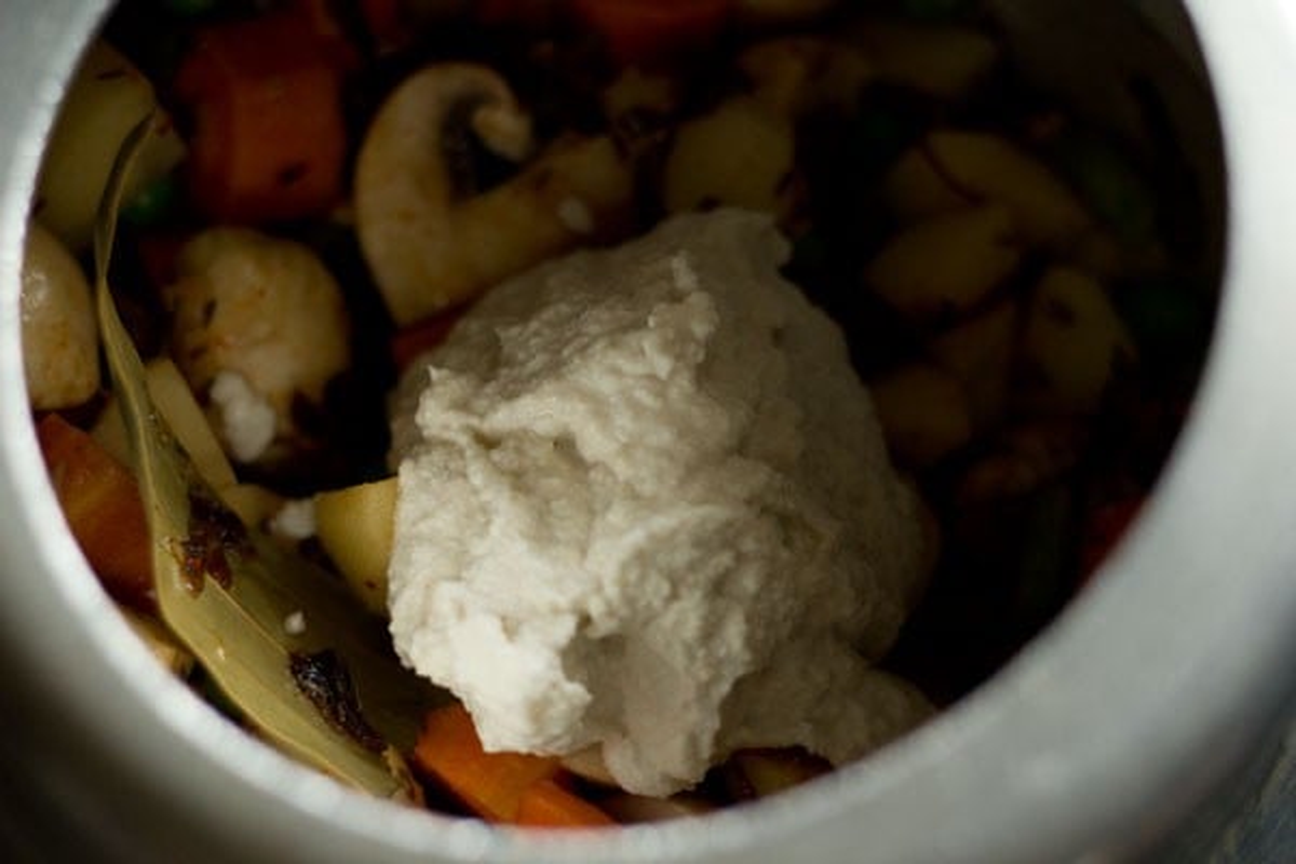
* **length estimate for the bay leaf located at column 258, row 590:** 7.4 cm
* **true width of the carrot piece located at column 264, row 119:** 1.9 cm
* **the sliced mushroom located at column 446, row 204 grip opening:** 3.6 cm
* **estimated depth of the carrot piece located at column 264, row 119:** 36.9 cm
